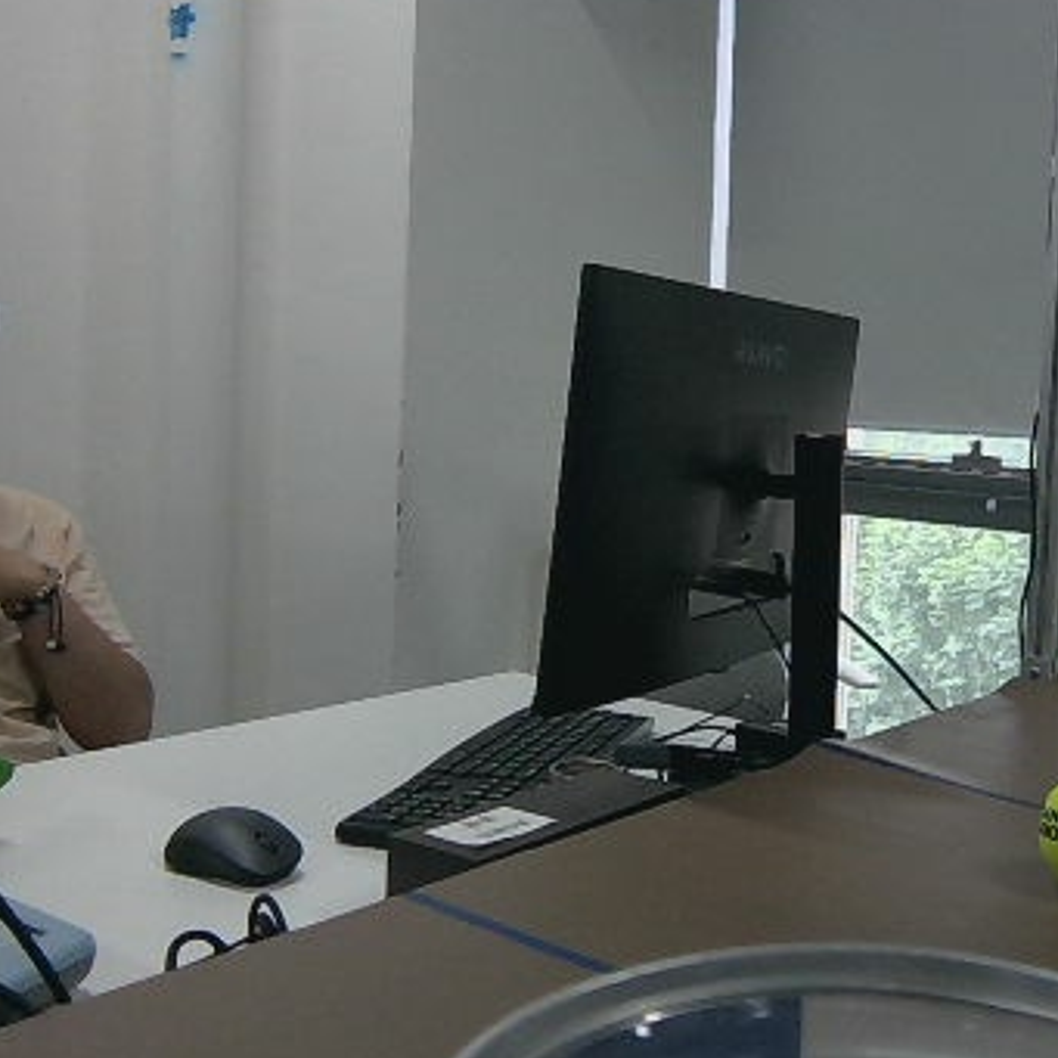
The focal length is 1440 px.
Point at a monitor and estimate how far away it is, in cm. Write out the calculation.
Location: (712, 398)
Opposite edges: (687, 678), (730, 292)
Size in the image = √((730 − 687)² + (678 − 292)²) = 388 px
Actual size ≈ 31.4 cm
Distance from the camera = focal length × actual size ÷ size in the image = 1440 × 31.4 ÷ 388 = 116.5 cm
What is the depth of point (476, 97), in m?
2.42
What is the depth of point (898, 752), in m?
1.07
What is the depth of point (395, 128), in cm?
231.2
